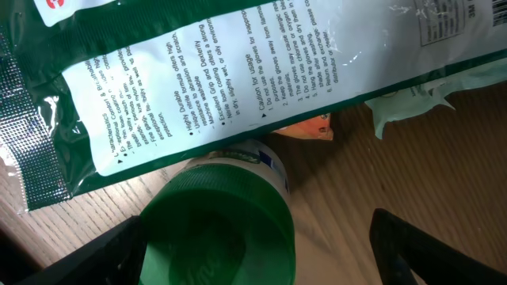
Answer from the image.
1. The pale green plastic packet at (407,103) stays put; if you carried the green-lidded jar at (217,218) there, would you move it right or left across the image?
Right.
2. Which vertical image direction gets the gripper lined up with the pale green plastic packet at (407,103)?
Up.
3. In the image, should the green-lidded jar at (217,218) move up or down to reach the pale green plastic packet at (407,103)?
Up.
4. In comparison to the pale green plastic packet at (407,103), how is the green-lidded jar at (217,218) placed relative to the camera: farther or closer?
Closer.
